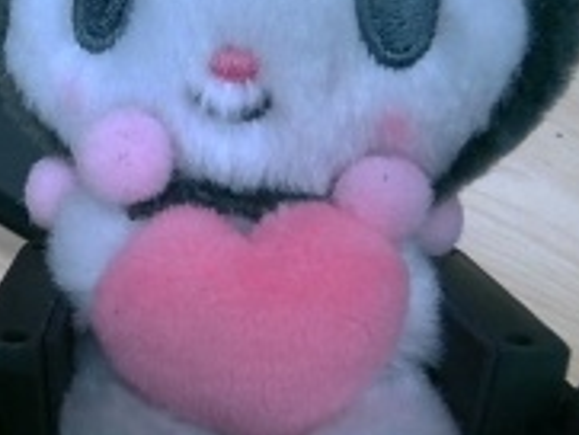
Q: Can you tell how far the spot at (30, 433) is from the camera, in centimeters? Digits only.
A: 7.2
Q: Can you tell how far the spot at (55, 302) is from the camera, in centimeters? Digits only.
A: 8.2
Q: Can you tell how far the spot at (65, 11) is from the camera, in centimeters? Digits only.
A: 7.2
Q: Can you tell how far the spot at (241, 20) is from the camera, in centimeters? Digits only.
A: 6.8
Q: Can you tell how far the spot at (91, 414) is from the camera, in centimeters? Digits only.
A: 7.6
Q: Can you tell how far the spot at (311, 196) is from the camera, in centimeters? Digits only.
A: 7.5
